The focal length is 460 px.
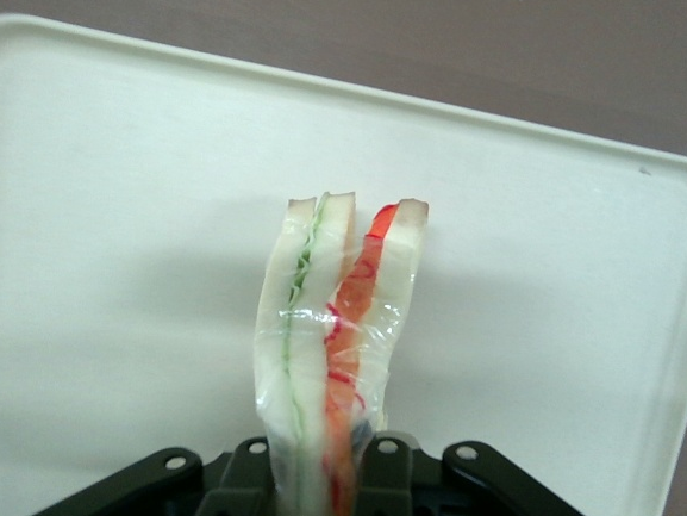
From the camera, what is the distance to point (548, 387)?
24.6 cm

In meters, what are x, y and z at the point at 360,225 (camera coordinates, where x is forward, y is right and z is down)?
(0.221, 0.008, -0.015)

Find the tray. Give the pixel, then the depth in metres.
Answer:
(119, 210), 0.210 metres

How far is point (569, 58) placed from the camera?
0.225 metres

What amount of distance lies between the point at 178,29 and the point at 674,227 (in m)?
0.267

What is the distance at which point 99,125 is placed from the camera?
204mm

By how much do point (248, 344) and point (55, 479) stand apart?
0.112 metres

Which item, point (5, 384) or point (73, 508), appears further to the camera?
point (5, 384)

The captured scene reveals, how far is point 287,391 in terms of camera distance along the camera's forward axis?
121 mm

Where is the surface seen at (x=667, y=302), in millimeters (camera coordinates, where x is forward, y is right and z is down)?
(247, 179, 24)

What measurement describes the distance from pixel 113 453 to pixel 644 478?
11.50 inches

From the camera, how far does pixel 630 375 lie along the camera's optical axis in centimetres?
25.1

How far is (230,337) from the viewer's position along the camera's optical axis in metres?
0.223

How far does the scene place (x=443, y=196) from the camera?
0.224 m

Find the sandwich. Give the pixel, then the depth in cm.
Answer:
(333, 329), 13.0 cm

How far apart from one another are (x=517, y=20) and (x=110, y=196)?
0.207 meters

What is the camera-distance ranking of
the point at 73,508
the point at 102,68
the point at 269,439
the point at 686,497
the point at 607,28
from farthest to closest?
the point at 686,497
the point at 607,28
the point at 102,68
the point at 269,439
the point at 73,508

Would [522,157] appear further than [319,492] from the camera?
Yes

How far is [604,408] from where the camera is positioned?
252 mm
